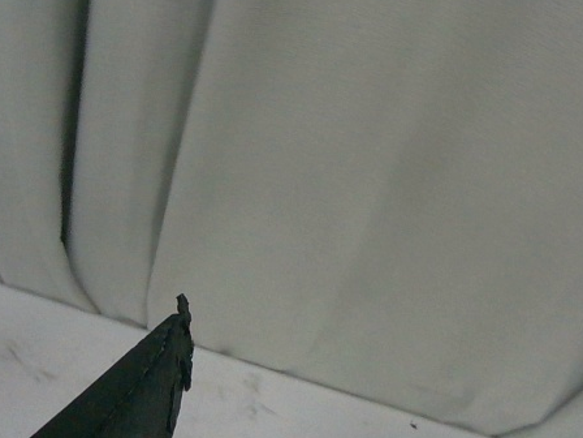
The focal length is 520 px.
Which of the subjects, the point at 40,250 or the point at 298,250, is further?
the point at 40,250

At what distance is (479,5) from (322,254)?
0.614 feet

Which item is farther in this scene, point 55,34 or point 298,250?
point 298,250

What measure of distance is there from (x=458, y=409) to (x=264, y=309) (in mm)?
192

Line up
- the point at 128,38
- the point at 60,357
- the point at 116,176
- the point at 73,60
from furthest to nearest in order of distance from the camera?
the point at 60,357 → the point at 116,176 → the point at 73,60 → the point at 128,38

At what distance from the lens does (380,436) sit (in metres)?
0.440

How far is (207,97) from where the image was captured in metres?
0.296

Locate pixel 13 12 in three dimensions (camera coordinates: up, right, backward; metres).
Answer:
(0.111, -0.148, -0.286)

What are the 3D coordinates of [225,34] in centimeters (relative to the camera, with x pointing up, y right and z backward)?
(9.7, -3.4, -27.3)

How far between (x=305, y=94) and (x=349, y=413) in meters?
0.291

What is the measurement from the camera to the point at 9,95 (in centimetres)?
31.7

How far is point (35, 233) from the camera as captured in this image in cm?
39.2

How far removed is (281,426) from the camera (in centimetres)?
42.8

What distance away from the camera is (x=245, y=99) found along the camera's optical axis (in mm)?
295

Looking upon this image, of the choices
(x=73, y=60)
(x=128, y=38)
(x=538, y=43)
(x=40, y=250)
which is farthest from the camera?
(x=40, y=250)

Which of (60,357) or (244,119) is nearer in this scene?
(244,119)

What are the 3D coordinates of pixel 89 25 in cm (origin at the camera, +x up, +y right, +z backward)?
(10.7, -11.1, -29.2)

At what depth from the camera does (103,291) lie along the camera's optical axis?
0.432 metres

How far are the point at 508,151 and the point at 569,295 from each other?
120 millimetres

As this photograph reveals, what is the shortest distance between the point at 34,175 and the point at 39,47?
9.0 cm

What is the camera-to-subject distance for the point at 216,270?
385 mm

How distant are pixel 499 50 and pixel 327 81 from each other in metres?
0.092

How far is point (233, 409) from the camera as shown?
43.3cm
